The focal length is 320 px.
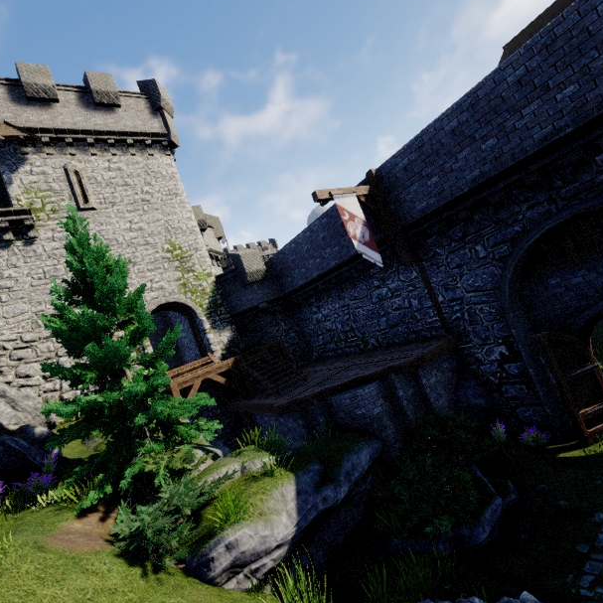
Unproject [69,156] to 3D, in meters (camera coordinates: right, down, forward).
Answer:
(-12.27, -7.65, 16.55)

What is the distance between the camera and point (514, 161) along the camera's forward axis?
29.5ft

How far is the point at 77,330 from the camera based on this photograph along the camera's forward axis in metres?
7.77

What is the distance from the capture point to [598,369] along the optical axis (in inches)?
386

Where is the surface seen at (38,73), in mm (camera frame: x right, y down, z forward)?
(-13419, -11643, 15951)

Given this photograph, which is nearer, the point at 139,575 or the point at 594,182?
the point at 139,575

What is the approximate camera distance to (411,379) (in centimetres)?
1113

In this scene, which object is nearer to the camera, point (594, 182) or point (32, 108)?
point (594, 182)

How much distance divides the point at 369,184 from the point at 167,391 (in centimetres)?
1313

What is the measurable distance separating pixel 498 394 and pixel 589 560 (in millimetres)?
6102

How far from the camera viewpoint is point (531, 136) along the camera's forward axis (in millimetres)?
8588

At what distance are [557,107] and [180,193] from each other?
58.8 feet

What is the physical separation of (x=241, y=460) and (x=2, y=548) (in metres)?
4.61

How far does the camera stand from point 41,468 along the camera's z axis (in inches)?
351

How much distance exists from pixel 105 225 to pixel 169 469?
45.9 feet

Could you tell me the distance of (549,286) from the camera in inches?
409

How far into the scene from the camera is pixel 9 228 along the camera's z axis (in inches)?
558

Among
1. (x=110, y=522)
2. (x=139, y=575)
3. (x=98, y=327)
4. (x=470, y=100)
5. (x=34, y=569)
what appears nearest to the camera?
(x=34, y=569)

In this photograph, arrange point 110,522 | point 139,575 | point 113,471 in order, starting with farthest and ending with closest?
point 113,471
point 110,522
point 139,575

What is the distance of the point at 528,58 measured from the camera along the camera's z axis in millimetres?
8225

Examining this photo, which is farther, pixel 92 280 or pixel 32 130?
pixel 32 130

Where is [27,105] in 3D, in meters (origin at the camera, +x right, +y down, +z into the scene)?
(-13.83, -9.87, 15.77)

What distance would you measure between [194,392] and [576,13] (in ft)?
55.3
